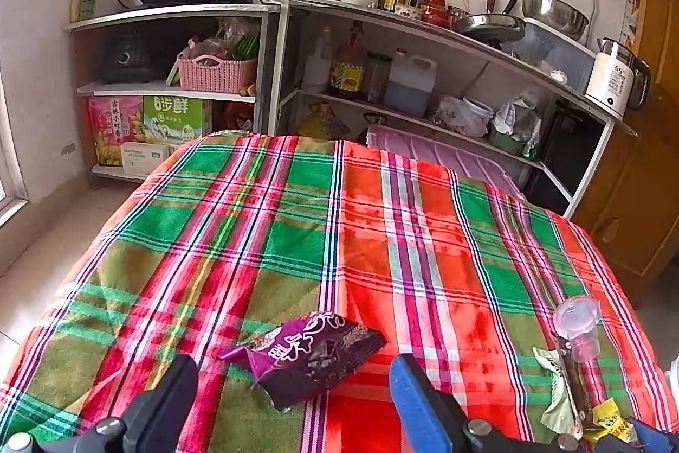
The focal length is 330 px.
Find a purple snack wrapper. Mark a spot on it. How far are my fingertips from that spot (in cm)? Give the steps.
Where the fingertips would meet: pixel (291, 358), depth ≈ 13.1 cm
Purple snack wrapper: pixel (304, 357), depth ≈ 12.7 cm
Ahead = object depth - fingertip depth = 12.7 - 13.1 = -0.4 cm
Right of the fingertips ≈ 0.5 cm
Down from the fingertips ≈ -0.1 cm
Distance = √(ahead² + right² + down²) = √((-0.4)² + 0.5² + (-0.1)²) = 0.6 cm
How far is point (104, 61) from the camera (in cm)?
84.6
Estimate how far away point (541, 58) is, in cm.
68.3
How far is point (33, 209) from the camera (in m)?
0.883
